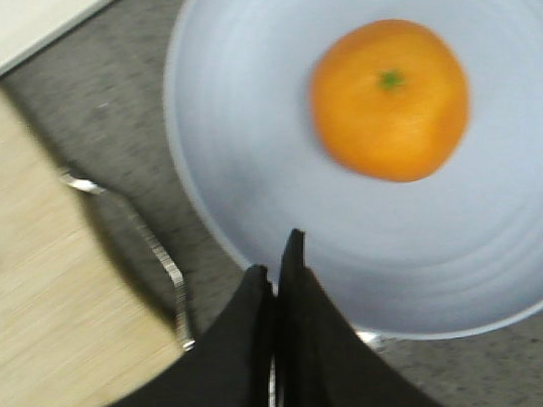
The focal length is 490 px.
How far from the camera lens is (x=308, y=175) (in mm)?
266

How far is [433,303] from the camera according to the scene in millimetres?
241

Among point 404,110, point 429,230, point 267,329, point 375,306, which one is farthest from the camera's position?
point 429,230

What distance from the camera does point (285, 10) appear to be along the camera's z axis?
0.888ft

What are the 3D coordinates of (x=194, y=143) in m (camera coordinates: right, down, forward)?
(-0.039, -0.031, 0.252)

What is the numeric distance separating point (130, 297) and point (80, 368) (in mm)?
41

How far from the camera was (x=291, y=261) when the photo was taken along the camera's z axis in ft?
0.41

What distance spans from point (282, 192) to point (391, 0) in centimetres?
12.4

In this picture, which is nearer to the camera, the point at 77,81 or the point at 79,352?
the point at 79,352

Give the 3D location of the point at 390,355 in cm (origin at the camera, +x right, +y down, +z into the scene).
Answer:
(6.0, 7.7, 25.2)

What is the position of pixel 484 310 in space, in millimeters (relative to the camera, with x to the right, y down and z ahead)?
(102, 51, 236)

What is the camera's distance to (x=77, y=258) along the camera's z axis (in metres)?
0.25

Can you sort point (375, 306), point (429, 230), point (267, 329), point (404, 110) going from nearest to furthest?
point (267, 329)
point (404, 110)
point (375, 306)
point (429, 230)

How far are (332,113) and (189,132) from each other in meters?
0.07

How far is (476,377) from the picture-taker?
0.25 metres

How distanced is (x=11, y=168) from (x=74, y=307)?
7.8 cm

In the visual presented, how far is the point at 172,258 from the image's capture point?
0.849 ft

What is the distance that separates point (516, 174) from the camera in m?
0.26

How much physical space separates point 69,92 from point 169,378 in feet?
0.79

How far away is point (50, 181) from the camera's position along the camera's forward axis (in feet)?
0.84

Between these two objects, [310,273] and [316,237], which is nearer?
[310,273]

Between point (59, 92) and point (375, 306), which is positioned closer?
point (375, 306)

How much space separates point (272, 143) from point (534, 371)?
0.582 ft
